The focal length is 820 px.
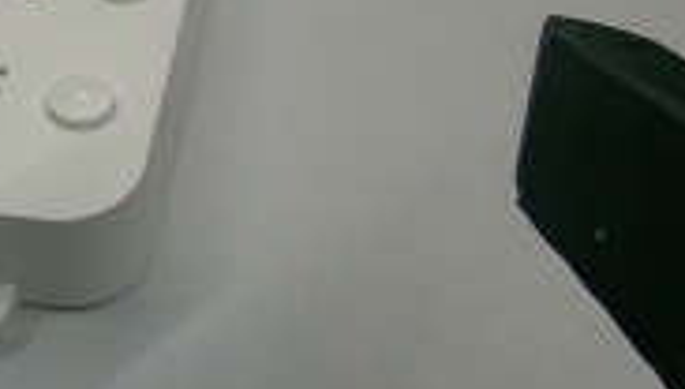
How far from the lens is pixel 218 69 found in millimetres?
222

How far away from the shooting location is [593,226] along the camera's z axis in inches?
4.02

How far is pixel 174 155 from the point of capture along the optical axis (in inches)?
7.57

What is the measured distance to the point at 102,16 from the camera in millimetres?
183

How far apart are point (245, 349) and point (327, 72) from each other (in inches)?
3.45

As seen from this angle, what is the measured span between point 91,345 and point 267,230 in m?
0.05

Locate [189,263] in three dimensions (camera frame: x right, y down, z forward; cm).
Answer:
(-3.5, 1.6, 18.2)

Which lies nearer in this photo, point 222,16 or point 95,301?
point 95,301

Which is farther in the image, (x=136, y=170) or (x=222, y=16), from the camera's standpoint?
(x=222, y=16)

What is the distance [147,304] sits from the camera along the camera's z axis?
174mm

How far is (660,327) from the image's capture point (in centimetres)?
9.3

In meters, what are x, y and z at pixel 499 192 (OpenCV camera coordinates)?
(0.037, -0.001, 0.210)

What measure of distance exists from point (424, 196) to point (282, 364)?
5.8cm

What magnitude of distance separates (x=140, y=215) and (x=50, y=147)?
0.075 ft

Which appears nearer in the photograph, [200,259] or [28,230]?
[28,230]

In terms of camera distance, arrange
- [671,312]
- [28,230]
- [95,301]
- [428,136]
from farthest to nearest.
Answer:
[428,136] → [95,301] → [28,230] → [671,312]

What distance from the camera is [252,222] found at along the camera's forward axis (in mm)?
192

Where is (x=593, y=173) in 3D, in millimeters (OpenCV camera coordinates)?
(28, -3, 101)

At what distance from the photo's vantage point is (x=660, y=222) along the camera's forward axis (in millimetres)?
92

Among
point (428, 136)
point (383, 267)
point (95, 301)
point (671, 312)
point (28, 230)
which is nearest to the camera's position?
point (671, 312)

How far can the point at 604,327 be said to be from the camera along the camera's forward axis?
191 mm

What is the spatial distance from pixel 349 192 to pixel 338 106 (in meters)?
0.03

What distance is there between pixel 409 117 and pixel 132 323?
0.09 m
